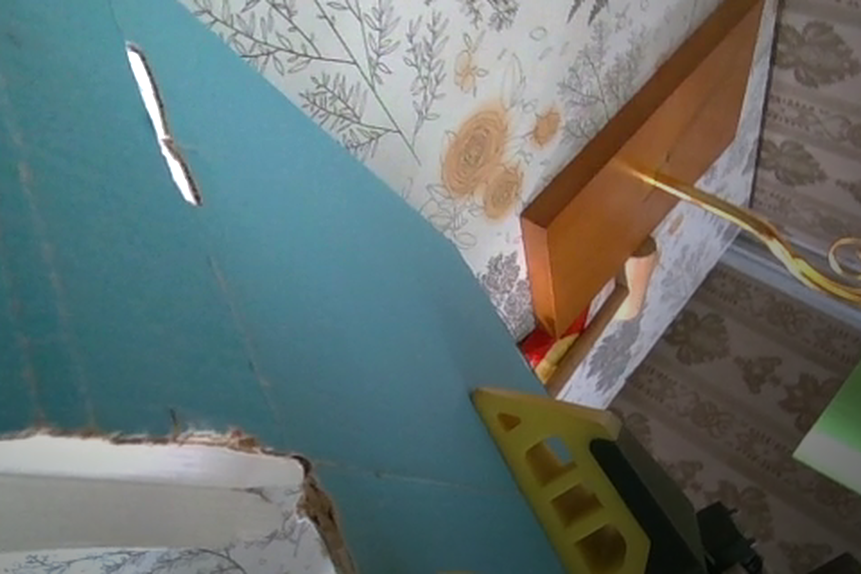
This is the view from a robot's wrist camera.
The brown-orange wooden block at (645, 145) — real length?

At full length, the brown-orange wooden block at (645, 145) measures close to 8.7 in.

